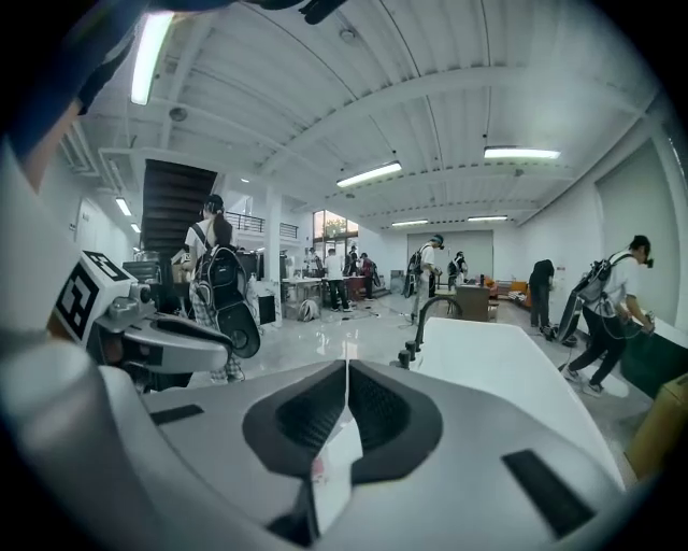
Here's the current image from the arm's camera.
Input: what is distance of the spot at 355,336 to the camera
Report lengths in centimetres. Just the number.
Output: 250.5
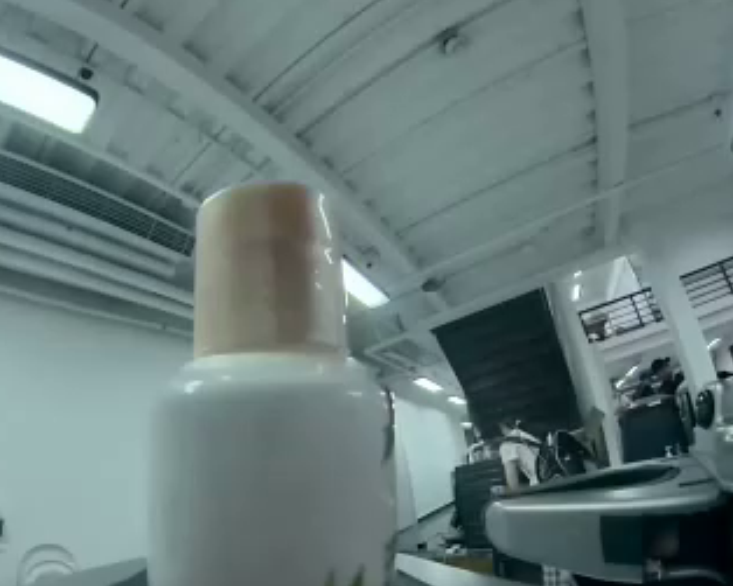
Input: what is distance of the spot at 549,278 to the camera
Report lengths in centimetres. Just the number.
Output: 362.1
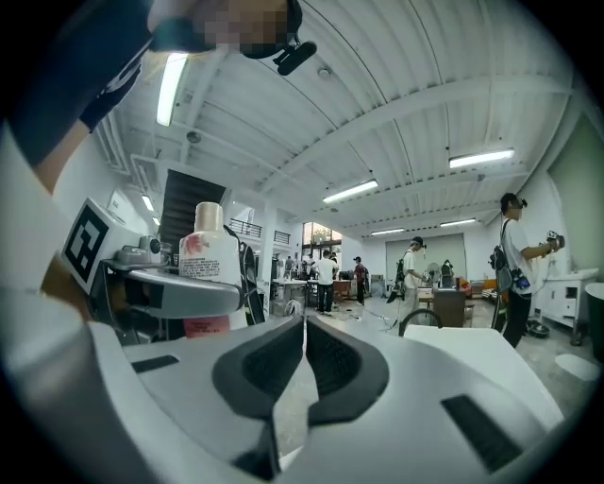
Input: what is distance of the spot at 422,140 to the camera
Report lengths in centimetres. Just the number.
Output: 155.0
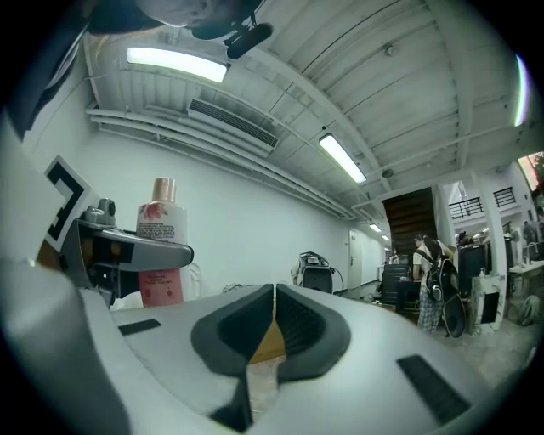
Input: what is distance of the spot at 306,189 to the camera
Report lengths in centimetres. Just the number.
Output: 258.0
